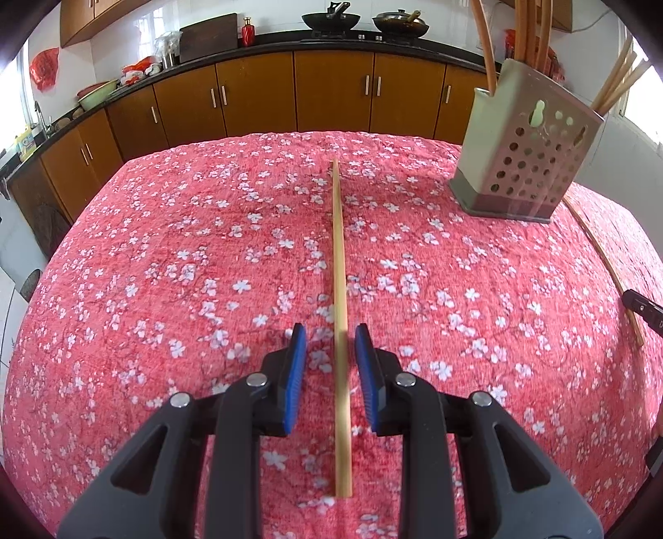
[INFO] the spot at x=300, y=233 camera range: 7.1 inches
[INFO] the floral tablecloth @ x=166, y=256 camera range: 6.4 inches
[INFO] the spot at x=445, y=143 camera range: 11.7 inches
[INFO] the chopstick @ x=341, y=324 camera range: 5.2 inches
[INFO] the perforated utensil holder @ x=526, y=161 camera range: 6.0 inches
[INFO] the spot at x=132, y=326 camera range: 5.0 inches
